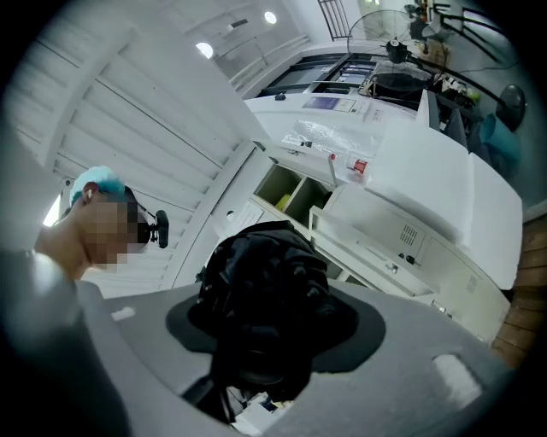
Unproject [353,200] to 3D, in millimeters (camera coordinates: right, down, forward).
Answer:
(354, -68, 519)

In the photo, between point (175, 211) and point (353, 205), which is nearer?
point (353, 205)

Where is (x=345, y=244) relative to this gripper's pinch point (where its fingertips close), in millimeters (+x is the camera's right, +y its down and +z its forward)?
(228, 36, 256)

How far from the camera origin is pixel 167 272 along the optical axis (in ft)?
5.274

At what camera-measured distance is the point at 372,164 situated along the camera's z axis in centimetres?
50.3

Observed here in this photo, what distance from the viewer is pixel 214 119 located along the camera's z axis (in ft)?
3.949

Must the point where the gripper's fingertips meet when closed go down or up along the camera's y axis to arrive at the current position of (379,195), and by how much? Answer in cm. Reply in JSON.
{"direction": "up", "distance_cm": 14.7}

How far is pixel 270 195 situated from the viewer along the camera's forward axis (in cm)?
90.1

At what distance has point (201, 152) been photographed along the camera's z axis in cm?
131.6

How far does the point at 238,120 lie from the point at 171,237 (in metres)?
1.728

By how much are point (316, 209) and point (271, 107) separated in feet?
7.716

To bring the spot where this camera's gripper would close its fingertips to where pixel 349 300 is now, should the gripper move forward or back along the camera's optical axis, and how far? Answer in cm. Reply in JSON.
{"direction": "back", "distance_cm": 3.8}

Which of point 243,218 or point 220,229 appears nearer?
point 243,218

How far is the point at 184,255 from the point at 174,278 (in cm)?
43.3

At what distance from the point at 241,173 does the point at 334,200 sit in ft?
4.310

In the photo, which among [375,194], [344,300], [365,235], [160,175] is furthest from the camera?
[160,175]

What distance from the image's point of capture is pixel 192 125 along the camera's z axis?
3.587 feet

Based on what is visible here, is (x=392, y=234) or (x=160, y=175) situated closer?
(x=392, y=234)

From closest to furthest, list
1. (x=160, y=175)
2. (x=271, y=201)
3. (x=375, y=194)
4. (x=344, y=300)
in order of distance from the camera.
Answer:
(x=344, y=300)
(x=375, y=194)
(x=271, y=201)
(x=160, y=175)

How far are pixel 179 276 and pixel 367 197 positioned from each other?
227.0cm

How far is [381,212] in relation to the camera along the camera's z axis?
44.9cm

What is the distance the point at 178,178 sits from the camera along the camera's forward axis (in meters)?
1.278

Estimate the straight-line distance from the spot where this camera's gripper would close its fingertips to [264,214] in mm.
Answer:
604

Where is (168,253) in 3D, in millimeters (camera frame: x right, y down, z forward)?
(-1550, 558, 1573)

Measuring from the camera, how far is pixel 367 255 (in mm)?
308

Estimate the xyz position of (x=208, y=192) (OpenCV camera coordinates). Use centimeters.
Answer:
(-85.6, -30.6, 160.0)

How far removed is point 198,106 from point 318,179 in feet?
4.787
